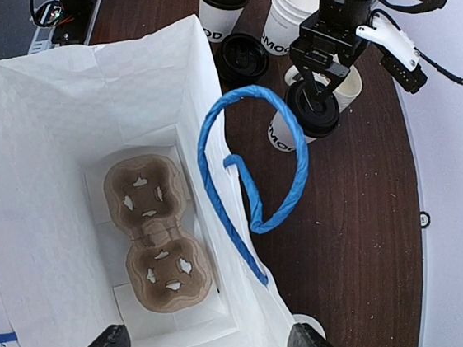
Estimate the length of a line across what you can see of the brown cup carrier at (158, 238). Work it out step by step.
Physical span ≈ 21.5 cm
Edges: (132, 158), (181, 308)
Apparent span = sqrt((181 - 132)^2 + (308 - 158)^2) = 158 px
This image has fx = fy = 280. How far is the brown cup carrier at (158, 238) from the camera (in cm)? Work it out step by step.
Depth = focal length * physical span / apparent span = 280 * 21.5 / 158 = 38.1 cm
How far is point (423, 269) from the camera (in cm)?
47.7
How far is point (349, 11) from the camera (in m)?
0.210
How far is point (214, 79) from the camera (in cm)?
16.3
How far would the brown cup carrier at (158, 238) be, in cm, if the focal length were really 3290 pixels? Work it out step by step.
Depth = focal length * physical span / apparent span = 3290 * 21.5 / 158 = 447.7 cm
